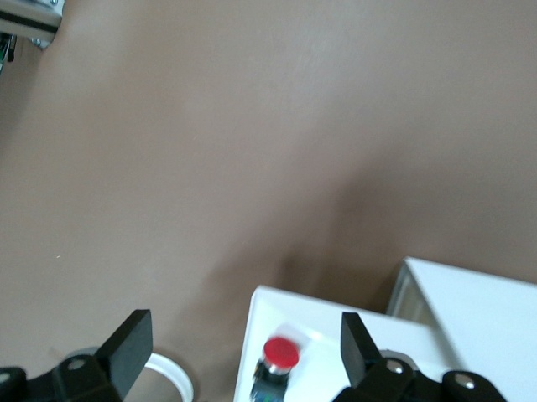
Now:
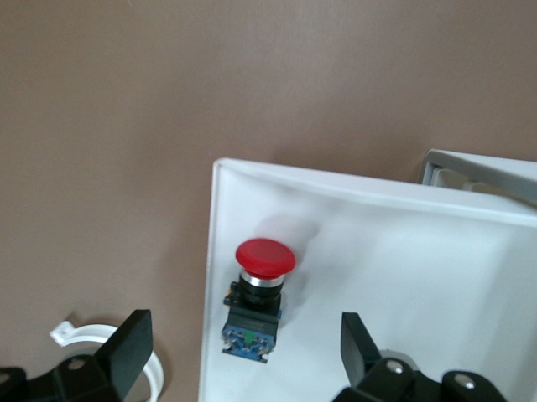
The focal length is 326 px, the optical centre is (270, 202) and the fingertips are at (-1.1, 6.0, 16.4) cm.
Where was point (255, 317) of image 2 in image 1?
[272, 386]
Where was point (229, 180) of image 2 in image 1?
[261, 303]
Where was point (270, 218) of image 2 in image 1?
[285, 326]
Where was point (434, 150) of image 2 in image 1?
[406, 259]
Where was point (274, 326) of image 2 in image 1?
[283, 392]
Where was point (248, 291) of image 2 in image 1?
[269, 372]
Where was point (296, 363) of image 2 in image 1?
out of view
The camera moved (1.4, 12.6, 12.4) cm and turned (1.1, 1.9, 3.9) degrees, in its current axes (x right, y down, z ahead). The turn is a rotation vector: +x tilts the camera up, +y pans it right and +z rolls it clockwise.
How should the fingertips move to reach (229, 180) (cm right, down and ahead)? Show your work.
Same point in image 1: (261, 303)
Lens distortion: small
With the camera's turn undone = (261, 303) rotated by (-1.1, -1.9, -3.9) degrees = (257, 311)
Shift in y = 311 - 180 = 131 px
Pixels from centre = 311 - 202 = 109 px
Depth = (focal length * move down - pixels from centre * move ahead) / shift = (326 * 12.6 - 109 * 12.4) / 131 = (4107.6 - 1351.6) / 131 = 2756 / 131 = 21.0 cm
Right of the camera = (x - centre x) * depth / focal length = (229 - 270) * 21.0 / 326 = -2.6 cm
Down from the camera = (y - centre y) * depth / focal length = (180 - 202) * 21.0 / 326 = -1.4 cm
From the fingertips = (right, down, depth) - fingertips = (-2.6, -1.4, 21.0) - (-1.1, 6.0, 16.4) = (-1.5, -7.4, 4.6) cm
Between the fingers? no
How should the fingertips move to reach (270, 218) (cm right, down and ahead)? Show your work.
Same point in image 1: (285, 326)
Lens distortion: small
With the camera's turn undone = (285, 326) rotated by (-1.1, -1.9, -3.9) degrees = (283, 332)
Shift in y = 332 - 218 = 114 px
Pixels from centre = 332 - 202 = 130 px
Depth = (focal length * move down - pixels from centre * move ahead) / shift = (326 * 12.6 - 130 * 12.4) / 114 = (4107.6 - 1612) / 114 = 2495.6 / 114 = 21.9 cm
Right of the camera = (x - centre x) * depth / focal length = (270 - 270) * 21.9 / 326 = 0.0 cm
Down from the camera = (y - centre y) * depth / focal length = (218 - 202) * 21.9 / 326 = 1.1 cm
From the fingertips = (right, down, depth) - fingertips = (0.0, 1.1, 21.9) - (-1.1, 6.0, 16.4) = (1.1, -4.9, 5.5) cm
Between the fingers? no
